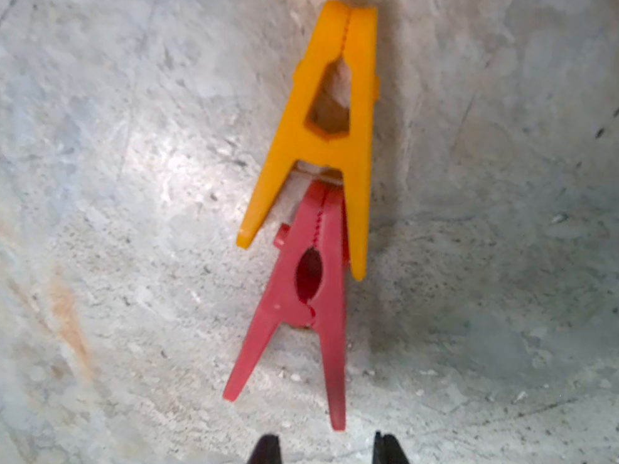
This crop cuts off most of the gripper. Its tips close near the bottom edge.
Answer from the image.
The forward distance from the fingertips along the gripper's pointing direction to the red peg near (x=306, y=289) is 1.1 cm.
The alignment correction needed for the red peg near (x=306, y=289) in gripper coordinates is 0.2 cm to the left and 3.6 cm up.
